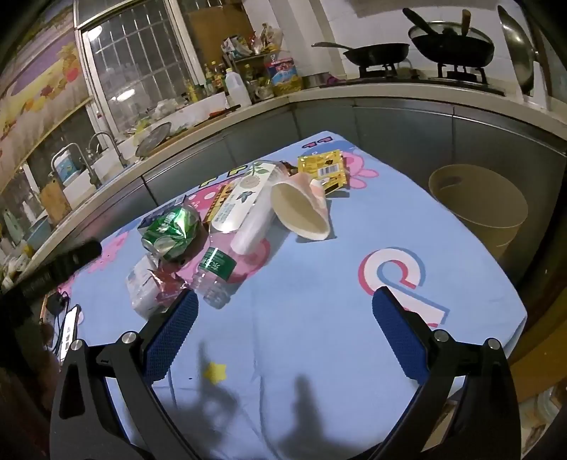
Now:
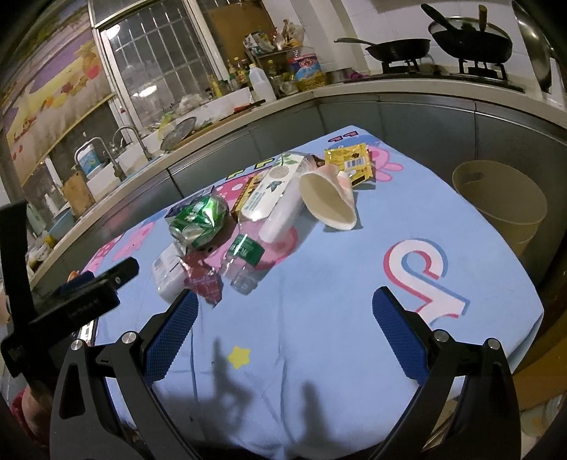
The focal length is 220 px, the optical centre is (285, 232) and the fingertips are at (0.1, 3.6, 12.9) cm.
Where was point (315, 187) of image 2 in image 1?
[286, 196]
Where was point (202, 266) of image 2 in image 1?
[175, 279]
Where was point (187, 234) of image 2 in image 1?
[159, 247]
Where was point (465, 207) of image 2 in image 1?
[443, 213]
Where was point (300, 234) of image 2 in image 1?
[272, 245]
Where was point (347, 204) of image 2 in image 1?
[320, 214]
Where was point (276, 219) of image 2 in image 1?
[247, 230]
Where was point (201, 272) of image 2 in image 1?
[173, 286]
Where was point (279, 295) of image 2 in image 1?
[253, 309]
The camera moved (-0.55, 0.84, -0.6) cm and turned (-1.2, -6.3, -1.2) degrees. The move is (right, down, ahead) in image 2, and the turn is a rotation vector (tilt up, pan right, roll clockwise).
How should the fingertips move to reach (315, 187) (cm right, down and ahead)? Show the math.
Same point in image 1: (286, 196)
Lens distortion: small
With the camera's turn undone = (286, 196) rotated by (1.2, 6.3, 1.2) degrees = (311, 191)
Shift in x = 311 − 315 = -4 px, too small to triangulate
Depth ≈ 26.0 cm
Right of the camera = (x − centre x) × depth ÷ focal length = (315 − 285) × 26.0 ÷ 220 = 3.5 cm
Down from the camera = (y − centre y) × depth ÷ focal length = (187 − 232) × 26.0 ÷ 220 = -5.3 cm
Offset = (right, down, depth) − fingertips = (3.5, -5.3, 26.0) − (0.1, 3.6, 12.9) = (3.4, -8.9, 13.1) cm
Is that point where the fingertips would close? no
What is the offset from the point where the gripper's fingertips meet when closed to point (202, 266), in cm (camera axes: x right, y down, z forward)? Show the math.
Same point in image 1: (175, 279)
Lens distortion: too large to triangulate
Depth ≈ 28.3 cm
Right of the camera ≈ -11.3 cm
Down from the camera ≈ 4.7 cm
Offset = (right, down, depth) − fingertips = (-11.3, 4.7, 28.3) − (0.1, 3.6, 12.9) = (-11.4, 1.1, 15.4) cm
Is that point where the fingertips would close? no
